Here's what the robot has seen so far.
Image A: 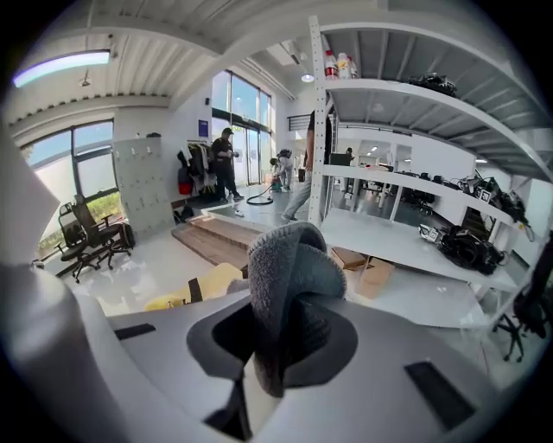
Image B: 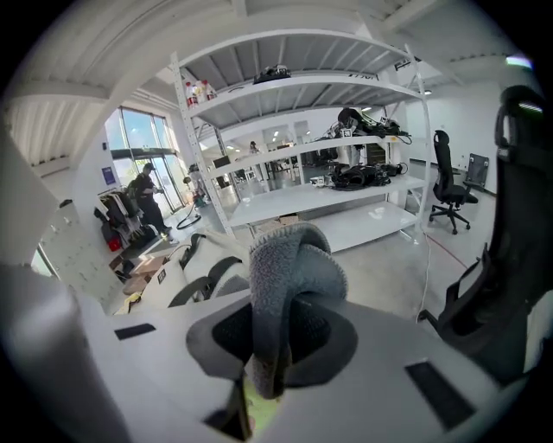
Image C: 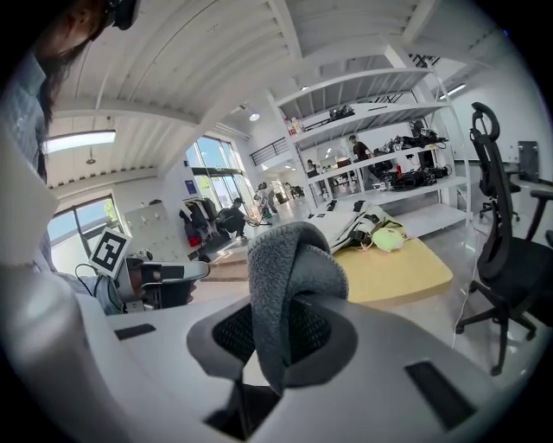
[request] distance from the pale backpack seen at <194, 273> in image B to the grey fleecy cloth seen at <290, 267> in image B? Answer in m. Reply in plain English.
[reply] Close to 0.23 meters.
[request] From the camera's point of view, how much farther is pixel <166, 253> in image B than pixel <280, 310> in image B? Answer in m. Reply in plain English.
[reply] By about 1.67 meters.
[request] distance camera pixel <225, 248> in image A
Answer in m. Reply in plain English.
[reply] Maybe 1.59 meters.
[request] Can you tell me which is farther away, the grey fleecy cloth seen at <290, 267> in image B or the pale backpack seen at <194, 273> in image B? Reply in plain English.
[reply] The pale backpack is further.
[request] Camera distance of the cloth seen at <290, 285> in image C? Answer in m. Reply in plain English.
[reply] It's roughly 0.08 meters from the lens.
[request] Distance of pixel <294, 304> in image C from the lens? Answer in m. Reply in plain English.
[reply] Approximately 0.08 meters.
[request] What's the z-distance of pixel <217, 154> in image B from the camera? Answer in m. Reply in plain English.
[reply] About 5.63 meters from the camera.
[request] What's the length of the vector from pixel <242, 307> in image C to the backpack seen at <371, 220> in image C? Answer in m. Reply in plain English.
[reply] They're about 0.50 meters apart.
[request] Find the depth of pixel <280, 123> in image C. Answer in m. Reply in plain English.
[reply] 1.08 meters or so.
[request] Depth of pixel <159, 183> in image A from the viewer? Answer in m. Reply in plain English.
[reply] 2.00 meters, roughly.
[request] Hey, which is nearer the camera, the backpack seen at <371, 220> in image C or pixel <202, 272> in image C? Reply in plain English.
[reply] Pixel <202, 272> in image C is closer to the camera.
